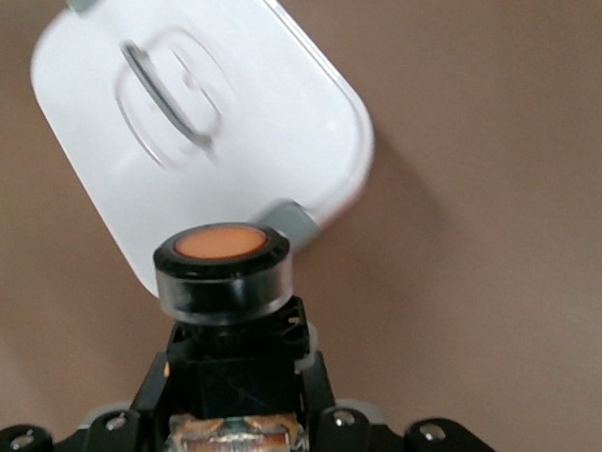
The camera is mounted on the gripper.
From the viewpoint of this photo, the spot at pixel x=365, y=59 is 54.1cm away.
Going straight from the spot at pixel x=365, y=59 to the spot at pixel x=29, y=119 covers 47.5cm.
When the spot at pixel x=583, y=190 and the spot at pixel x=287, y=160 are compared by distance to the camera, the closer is the spot at pixel x=287, y=160.
